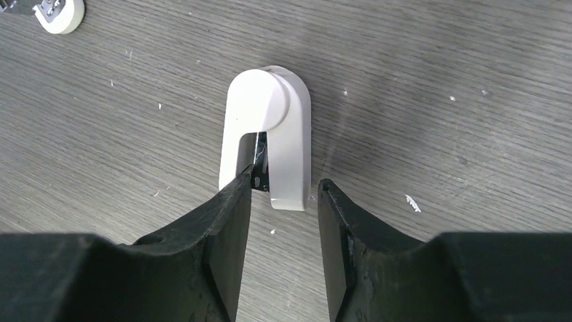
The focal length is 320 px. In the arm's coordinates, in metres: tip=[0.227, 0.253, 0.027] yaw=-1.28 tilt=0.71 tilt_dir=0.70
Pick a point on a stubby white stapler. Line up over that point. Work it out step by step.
Stubby white stapler: pixel (267, 125)
Spot straight below the gripper: (283, 183)
Offset right in the image ≈ -0.001 m
Offset up in the image ≈ 0.031 m
Image right, in the arm's axes = (cos(yaw), sin(yaw)) = (cos(-1.28), sin(-1.28)) = (0.287, -0.958)
Image up, in the arm's axes = (-sin(yaw), cos(yaw)) = (0.958, 0.287)
Move = offset right × image right + offset up × image up = -0.001 × (0.287, -0.958) + 0.031 × (0.958, 0.287) = (0.029, 0.010) m
Goal = tip + move = (0.227, 0.253) + (0.029, 0.010) = (0.256, 0.263) m
Length of the move = √(0.029² + 0.010²) = 0.031 m
Lined up before moving (within 0.02 m)? 0.031 ≥ 0.02, so no
